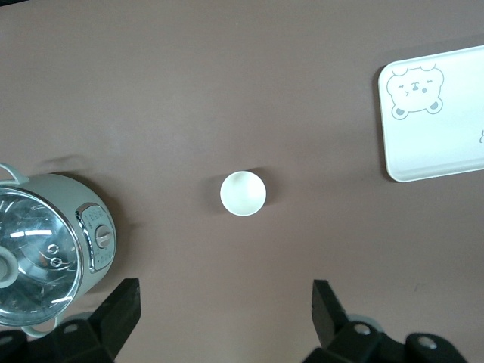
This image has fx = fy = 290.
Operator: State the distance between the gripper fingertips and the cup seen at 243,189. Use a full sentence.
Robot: Right now, the cup seen at 243,189 is 360 mm from the gripper tips.
